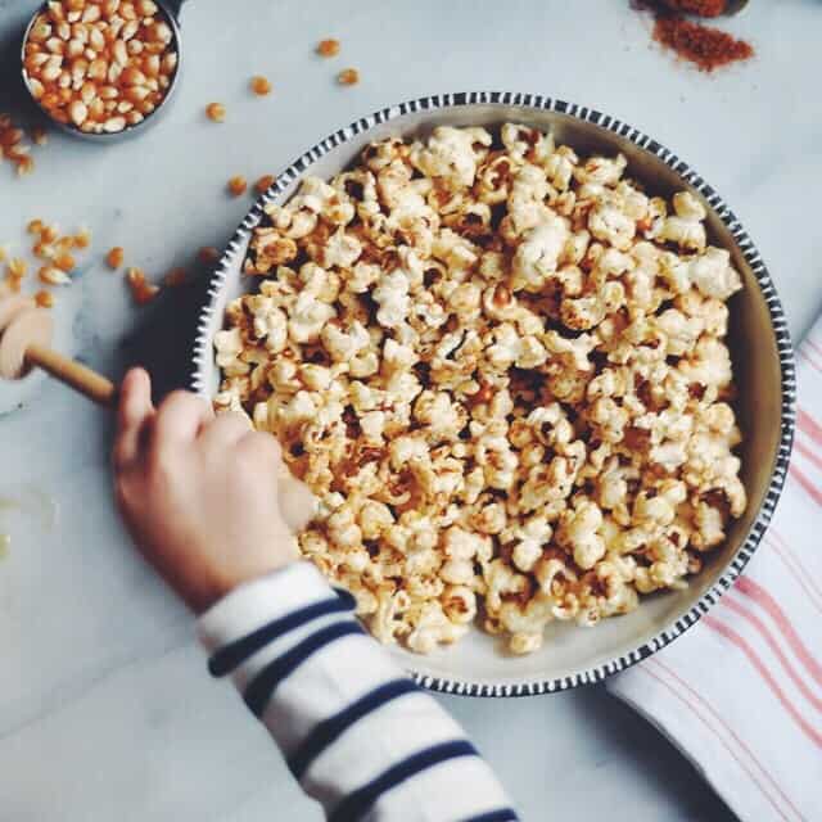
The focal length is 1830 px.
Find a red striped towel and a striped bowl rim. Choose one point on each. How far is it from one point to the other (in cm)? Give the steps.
Red striped towel: pixel (758, 651), depth ~ 77.6 cm
Striped bowl rim: pixel (734, 230), depth ~ 72.0 cm
Gap in the image plane ~ 17.4 cm
Depth gap = 77.6 - 72.0 = 5.6 cm
Distance = sqrt(gap in the image plane**2 + depth gap**2) = sqrt(17.4**2 + 5.6**2) = 18.3 cm
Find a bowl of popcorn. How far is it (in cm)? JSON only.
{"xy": [510, 385], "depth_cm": 74.1}
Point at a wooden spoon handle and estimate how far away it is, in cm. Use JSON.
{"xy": [108, 397], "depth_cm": 65.9}
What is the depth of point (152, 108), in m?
0.769
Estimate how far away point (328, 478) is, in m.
0.719
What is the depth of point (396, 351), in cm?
72.2
